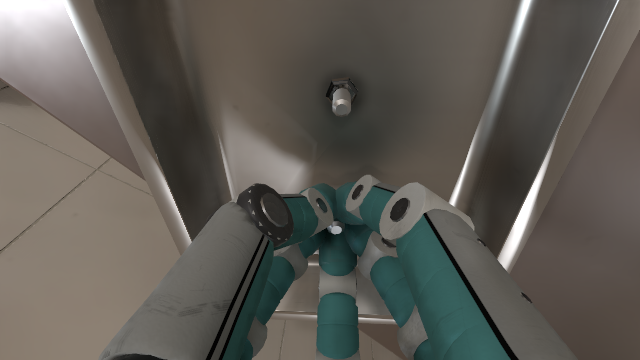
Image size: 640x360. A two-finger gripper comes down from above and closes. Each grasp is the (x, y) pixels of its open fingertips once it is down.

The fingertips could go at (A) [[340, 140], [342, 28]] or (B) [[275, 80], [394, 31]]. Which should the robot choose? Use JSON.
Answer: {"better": "A", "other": "slips"}

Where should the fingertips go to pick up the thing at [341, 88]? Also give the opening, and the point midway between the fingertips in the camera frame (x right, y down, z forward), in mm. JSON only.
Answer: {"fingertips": [[303, 91], [380, 89]], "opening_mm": 35, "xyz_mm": [10, -41, 138]}

